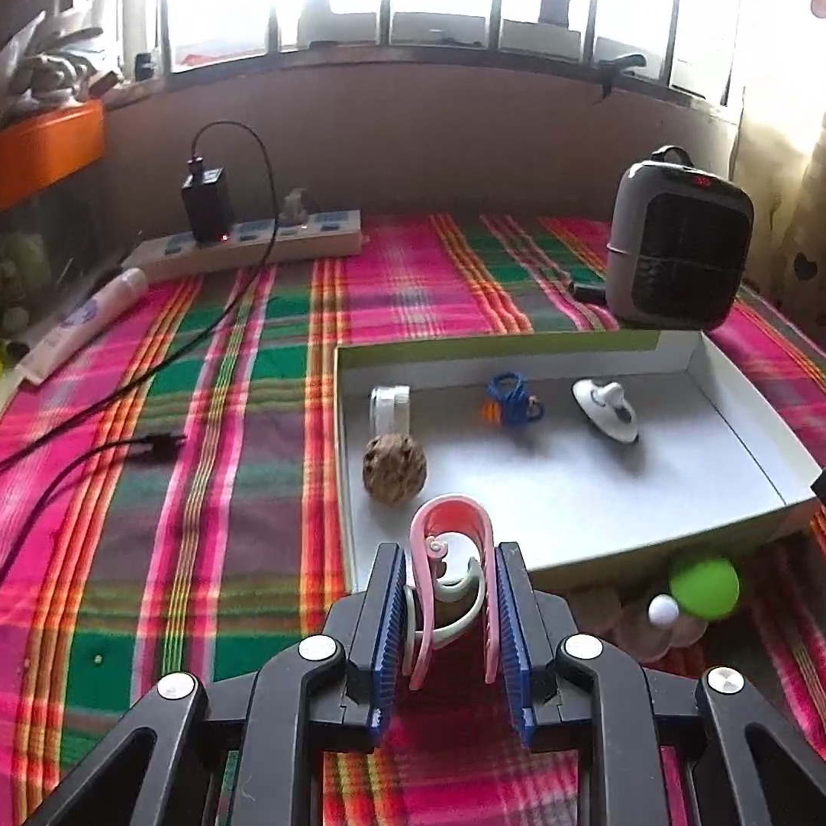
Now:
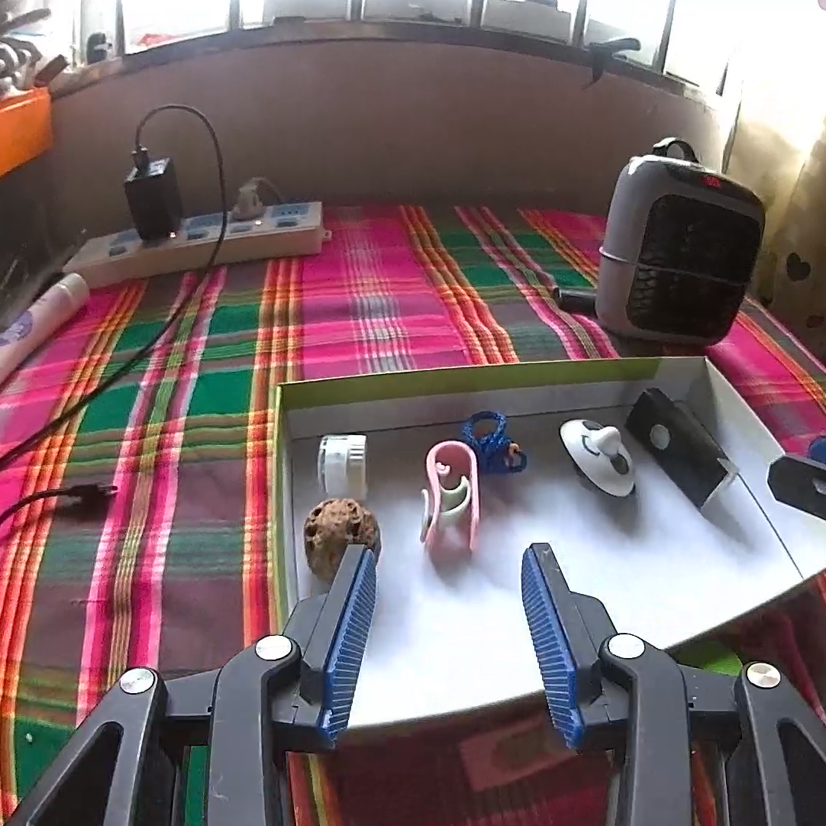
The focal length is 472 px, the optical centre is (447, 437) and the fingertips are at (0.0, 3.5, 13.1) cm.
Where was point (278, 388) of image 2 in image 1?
[334, 353]
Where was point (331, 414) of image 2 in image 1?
[380, 373]
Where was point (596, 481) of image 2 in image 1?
[604, 428]
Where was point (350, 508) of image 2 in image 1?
[401, 439]
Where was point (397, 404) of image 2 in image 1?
[434, 366]
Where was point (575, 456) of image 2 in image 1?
[585, 408]
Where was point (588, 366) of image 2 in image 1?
[595, 336]
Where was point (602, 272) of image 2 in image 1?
[609, 265]
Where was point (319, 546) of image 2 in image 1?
[376, 466]
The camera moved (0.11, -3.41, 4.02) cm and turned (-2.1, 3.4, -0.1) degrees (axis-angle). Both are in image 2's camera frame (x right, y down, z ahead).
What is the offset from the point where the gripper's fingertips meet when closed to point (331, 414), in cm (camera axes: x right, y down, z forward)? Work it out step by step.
Same point in image 1: (380, 373)
Lens distortion: small
With the camera's turn undone = (380, 373) rotated by (2.1, -3.4, 0.1) degrees = (351, 354)
Parallax in y = 354 − 414 = -60 px
Pixels from centre = 354 − 437 = -83 px
Depth = (focal length × move down − pixels from centre × move ahead) ÷ parallax = (472 × (-3.41) − (-83) × 4.02) ÷ (-60) = (-1609.52 − (-333.66)) ÷ (-60) = -1275.86 ÷ (-60) = 21.3 cm
Right of the camera = (x − centre x) × depth ÷ focal length = (331 − 447) × 21.3 ÷ 472 = -5.2 cm
Down from the camera = (y − centre y) × depth ÷ focal length = (414 − 437) × 21.3 ÷ 472 = -1.0 cm
Offset = (right, down, depth) − fingertips = (-5.2, -1.0, 21.3) − (0.0, 3.5, 13.1) = (-5.2, -4.5, 8.2) cm
If I closed now, would that point be between the fingertips? no
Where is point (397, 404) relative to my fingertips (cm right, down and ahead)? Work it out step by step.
Same point in image 1: (434, 366)
Lens distortion: small
With the camera's turn undone = (434, 366) rotated by (2.1, -3.4, 0.1) degrees = (406, 348)
Parallax in y = 348 − 404 = -56 px
Pixels from centre = 348 − 437 = -89 px
Depth = (focal length × move down − pixels from centre × move ahead) ÷ parallax = (472 × (-3.41) − (-89) × 4.02) ÷ (-56) = (-1609.52 − (-357.78)) ÷ (-56) = -1251.74 ÷ (-56) = 22.4 cm
Right of the camera = (x − centre x) × depth ÷ focal length = (397 − 447) × 22.4 ÷ 472 = -2.4 cm
Down from the camera = (y − centre y) × depth ÷ focal length = (404 − 437) × 22.4 ÷ 472 = -1.6 cm
Offset = (right, down, depth) − fingertips = (-2.4, -1.6, 22.4) − (0.0, 3.5, 13.1) = (-2.4, -5.1, 9.3) cm
If I closed now, would that point be between the fingertips? no
